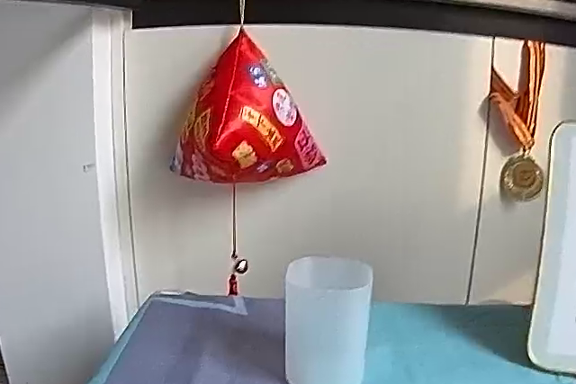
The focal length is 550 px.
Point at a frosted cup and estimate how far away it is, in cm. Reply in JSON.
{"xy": [328, 291], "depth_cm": 41.0}
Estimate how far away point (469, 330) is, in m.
0.55
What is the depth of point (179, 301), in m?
0.59
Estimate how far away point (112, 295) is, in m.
0.80
